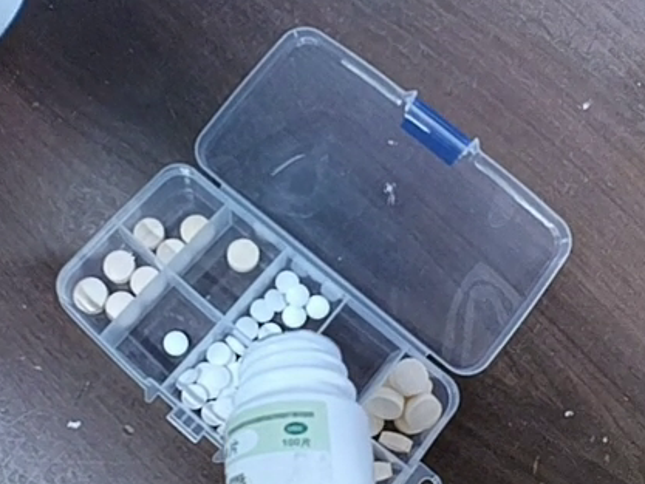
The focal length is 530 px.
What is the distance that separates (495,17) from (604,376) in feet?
0.608

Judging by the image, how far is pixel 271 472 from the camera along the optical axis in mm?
80

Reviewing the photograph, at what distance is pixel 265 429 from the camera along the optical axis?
8.7 centimetres

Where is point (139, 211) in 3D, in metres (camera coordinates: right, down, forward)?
(-0.066, -0.011, 0.181)

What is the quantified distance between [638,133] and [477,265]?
0.435 feet

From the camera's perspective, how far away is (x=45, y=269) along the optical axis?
173mm

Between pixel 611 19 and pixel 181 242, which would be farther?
pixel 611 19

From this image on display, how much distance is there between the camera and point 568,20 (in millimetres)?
262

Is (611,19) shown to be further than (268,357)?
Yes

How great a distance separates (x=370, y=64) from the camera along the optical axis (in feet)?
0.740

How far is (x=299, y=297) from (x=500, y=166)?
0.349 ft

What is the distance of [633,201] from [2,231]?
0.911ft

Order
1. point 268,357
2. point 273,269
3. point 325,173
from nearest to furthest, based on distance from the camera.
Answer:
point 268,357
point 273,269
point 325,173

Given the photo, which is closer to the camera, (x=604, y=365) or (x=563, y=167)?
(x=604, y=365)

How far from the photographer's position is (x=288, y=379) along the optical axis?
9.6 cm

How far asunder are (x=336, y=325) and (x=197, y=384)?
5.2 centimetres

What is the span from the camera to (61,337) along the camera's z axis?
0.543ft

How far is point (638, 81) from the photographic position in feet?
0.837

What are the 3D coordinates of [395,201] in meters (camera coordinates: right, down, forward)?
(0.028, -0.015, 0.201)

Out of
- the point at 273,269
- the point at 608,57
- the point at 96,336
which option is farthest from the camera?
the point at 608,57

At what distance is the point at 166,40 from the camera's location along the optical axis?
0.704 feet

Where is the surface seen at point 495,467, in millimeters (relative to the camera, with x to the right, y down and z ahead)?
(64, 82, 172)

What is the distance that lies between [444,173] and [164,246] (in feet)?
0.374
